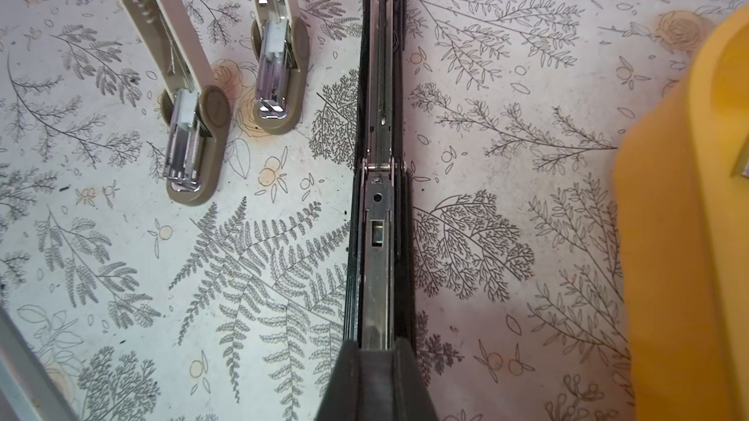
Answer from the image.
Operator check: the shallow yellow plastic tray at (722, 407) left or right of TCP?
Right.
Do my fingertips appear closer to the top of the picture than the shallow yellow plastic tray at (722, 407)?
Yes.
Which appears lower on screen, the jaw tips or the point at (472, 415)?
The point at (472, 415).
